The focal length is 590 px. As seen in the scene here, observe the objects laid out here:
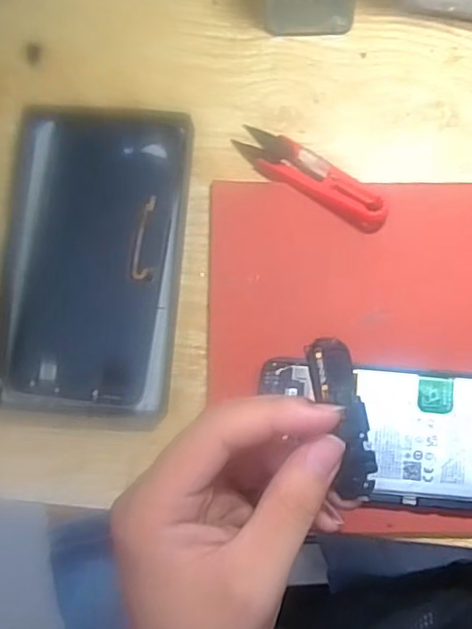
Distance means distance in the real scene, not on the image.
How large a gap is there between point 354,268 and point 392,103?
0.110 m

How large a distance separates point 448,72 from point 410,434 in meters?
0.220

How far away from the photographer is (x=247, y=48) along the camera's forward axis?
37.0 centimetres

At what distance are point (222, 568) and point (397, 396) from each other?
139 mm

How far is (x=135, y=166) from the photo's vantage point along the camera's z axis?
357 mm

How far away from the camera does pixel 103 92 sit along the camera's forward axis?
0.379 m

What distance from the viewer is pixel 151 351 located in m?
0.343

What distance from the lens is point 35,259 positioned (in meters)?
0.350

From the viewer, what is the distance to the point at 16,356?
1.141 feet

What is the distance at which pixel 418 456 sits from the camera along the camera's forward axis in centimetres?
30.1

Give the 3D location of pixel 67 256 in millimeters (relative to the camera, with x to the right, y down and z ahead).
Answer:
(-92, -32, 348)

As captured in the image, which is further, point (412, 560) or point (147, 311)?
point (412, 560)

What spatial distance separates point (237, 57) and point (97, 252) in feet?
0.484

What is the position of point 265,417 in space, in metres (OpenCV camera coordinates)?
(0.012, 0.040, 0.227)

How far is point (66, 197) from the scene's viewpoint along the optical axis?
13.90 inches

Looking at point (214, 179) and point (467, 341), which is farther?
point (214, 179)

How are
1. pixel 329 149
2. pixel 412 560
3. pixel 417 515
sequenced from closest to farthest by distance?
1. pixel 417 515
2. pixel 329 149
3. pixel 412 560

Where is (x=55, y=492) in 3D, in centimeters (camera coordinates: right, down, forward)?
(-9.7, 9.8, 33.8)

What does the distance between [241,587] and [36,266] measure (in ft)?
0.712

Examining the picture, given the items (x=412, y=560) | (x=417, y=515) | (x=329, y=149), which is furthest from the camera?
(x=412, y=560)

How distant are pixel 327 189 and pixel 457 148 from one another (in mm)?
83

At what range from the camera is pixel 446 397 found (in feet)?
0.997

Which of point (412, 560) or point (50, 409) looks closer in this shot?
point (50, 409)
